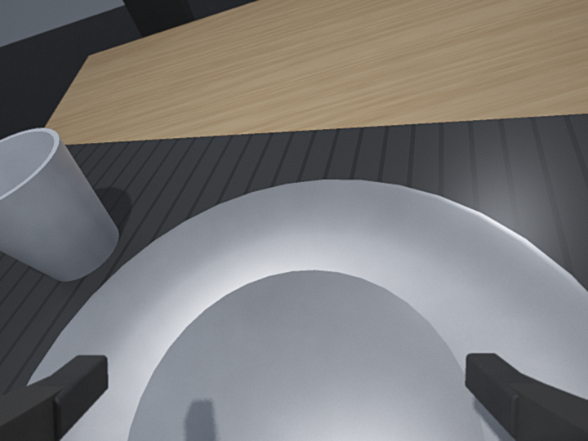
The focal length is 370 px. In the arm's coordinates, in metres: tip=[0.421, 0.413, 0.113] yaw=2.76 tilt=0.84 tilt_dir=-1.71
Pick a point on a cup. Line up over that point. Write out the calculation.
Cup: pixel (51, 208)
Where the gripper would land, going straight down: (322, 419)
Offset right in the picture ≈ -0.138 m
Offset up in the picture ≈ 0.105 m
Picture right, in the arm's axes = (cos(yaw), sin(yaw)) = (cos(2.76), sin(2.76)) = (-0.928, 0.372)
Picture up, in the arm's axes = (-sin(yaw), cos(yaw)) = (-0.372, -0.928)
Move = offset right × picture right + offset up × picture up = -0.138 × (-0.928, 0.372) + 0.105 × (-0.372, -0.928) = (0.089, -0.149) m
Target = tip + move = (0.421, 0.413) + (0.089, -0.149) = (0.510, 0.264) m
Length of the move = √(0.089² + (-0.149)²) = 0.174 m
Already lined up (within 0.02 m)? 0.174 ≥ 0.02, so no
